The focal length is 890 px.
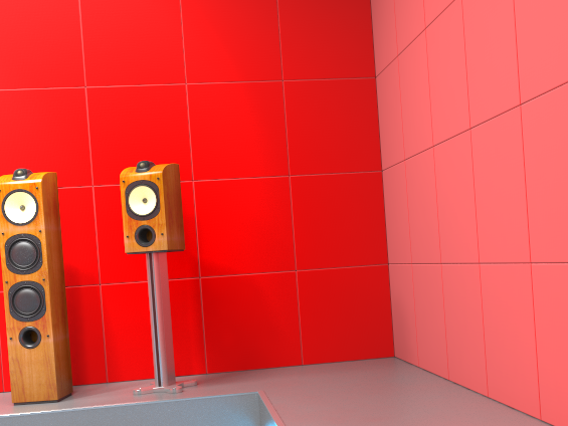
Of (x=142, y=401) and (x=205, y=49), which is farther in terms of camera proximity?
(x=205, y=49)

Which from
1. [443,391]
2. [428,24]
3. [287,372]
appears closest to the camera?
[443,391]

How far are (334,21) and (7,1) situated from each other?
5.39 ft

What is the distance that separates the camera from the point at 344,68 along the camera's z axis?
4.78 meters

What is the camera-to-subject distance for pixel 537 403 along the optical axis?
9.04ft

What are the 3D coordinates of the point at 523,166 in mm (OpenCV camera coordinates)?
(755, -148, 2785)

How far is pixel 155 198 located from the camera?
13.3ft

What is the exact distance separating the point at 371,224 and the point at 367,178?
25 centimetres

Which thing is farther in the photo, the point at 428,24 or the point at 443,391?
the point at 428,24

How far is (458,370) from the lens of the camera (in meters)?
3.57

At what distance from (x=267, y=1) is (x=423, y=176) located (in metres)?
1.42

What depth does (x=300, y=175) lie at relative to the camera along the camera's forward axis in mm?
4722

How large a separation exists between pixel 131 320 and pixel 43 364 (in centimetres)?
66

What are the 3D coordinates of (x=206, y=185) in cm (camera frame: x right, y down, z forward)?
(-40, -14, 466)

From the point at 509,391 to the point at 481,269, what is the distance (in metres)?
0.47

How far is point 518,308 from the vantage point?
2.88 m

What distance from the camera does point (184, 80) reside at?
15.4 feet

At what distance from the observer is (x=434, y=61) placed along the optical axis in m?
3.69

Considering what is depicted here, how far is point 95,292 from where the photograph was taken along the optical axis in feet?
15.0

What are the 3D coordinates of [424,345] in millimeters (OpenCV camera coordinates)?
(655, 615, 4091)

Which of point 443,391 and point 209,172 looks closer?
point 443,391

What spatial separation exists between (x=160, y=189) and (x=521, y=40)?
1.88 meters

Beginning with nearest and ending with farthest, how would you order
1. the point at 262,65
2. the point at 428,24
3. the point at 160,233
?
the point at 428,24 → the point at 160,233 → the point at 262,65
